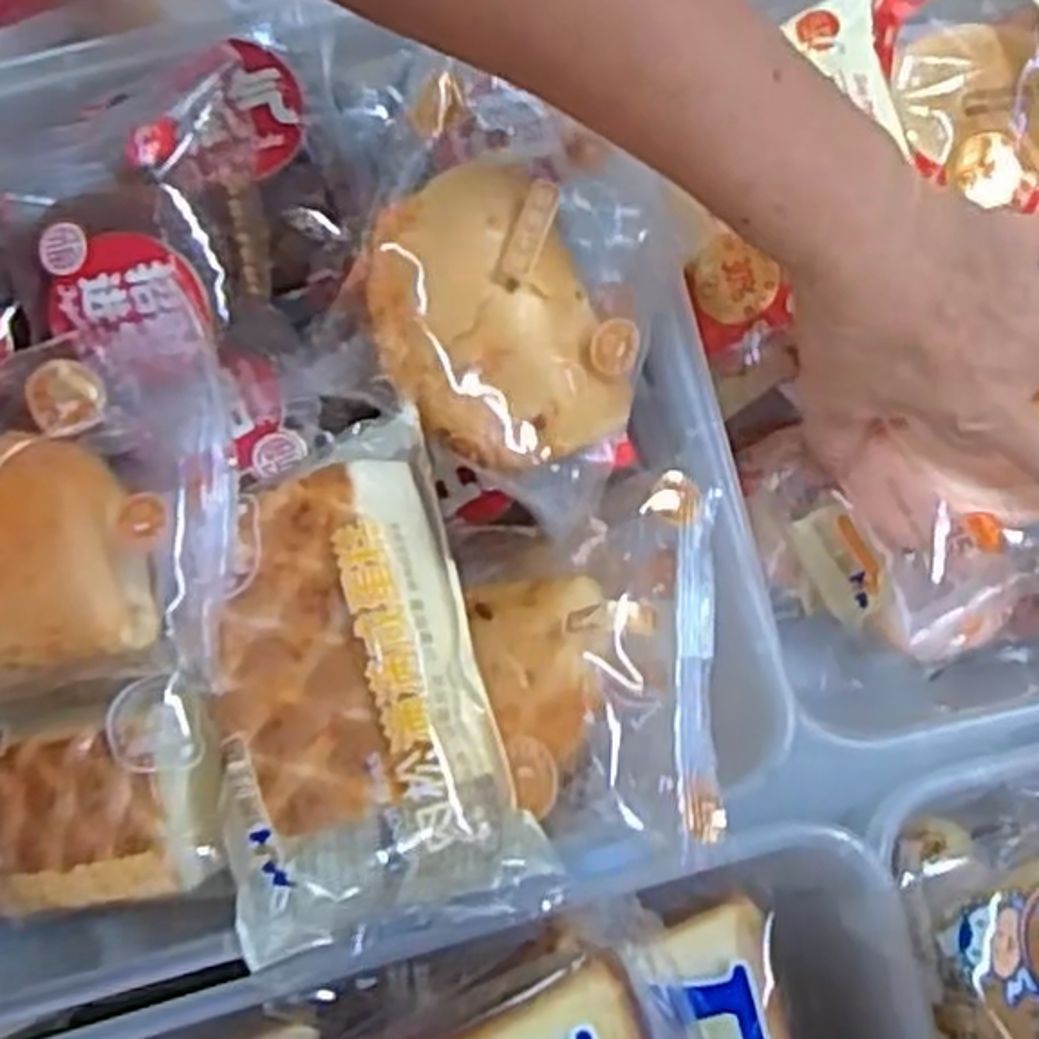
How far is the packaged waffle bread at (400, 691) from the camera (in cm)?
31.6
